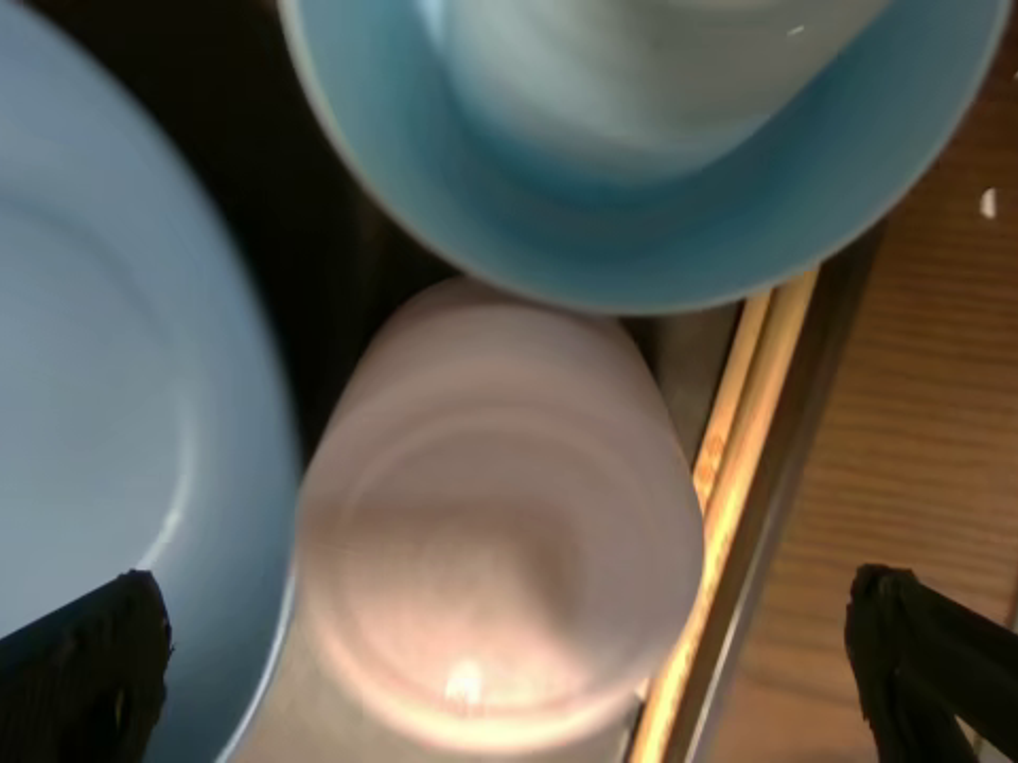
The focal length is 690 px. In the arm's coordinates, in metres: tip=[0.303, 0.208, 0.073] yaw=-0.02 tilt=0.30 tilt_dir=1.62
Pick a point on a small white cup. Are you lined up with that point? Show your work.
Small white cup: at (499, 509)
Where the gripper would land: (490, 628)
Error right in the picture ≈ 0.001 m
Error up in the picture ≈ 0.018 m
Picture right, in the arm's axes = (cos(yaw), sin(yaw)) = (cos(-0.02), sin(-0.02)) = (1.000, -0.020)
Picture up, in the arm's axes = (-sin(yaw), cos(yaw)) = (0.020, 1.000)
Move = error right * picture right + error up * picture up = 0.001 * (1.000, -0.020) + 0.018 * (0.020, 1.000) = (0.001, 0.018) m
Target = tip + move = (0.303, 0.208) + (0.001, 0.018) = (0.304, 0.226) m
Distance to move = sqrt(0.001^2 + 0.018^2) = 0.018 m
Lined up (within 0.02 m)? 0.018 < 0.02, so yes
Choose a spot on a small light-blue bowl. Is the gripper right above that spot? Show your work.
Small light-blue bowl: at (637, 251)
Where the gripper would land: (490, 628)
Error right in the picture ≈ 0.029 m
Error up in the picture ≈ 0.055 m
Picture right, in the arm's axes = (cos(yaw), sin(yaw)) = (cos(-0.02), sin(-0.02)) = (1.000, -0.020)
Picture up, in the arm's axes = (-sin(yaw), cos(yaw)) = (0.020, 1.000)
Move = error right * picture right + error up * picture up = 0.029 * (1.000, -0.020) + 0.055 * (0.020, 1.000) = (0.030, 0.054) m
Target = tip + move = (0.303, 0.208) + (0.030, 0.054) = (0.333, 0.262) m
Distance to move = sqrt(0.030^2 + 0.054^2) = 0.062 m
Lined up (within 0.02 m)? 0.062 >= 0.02, so no
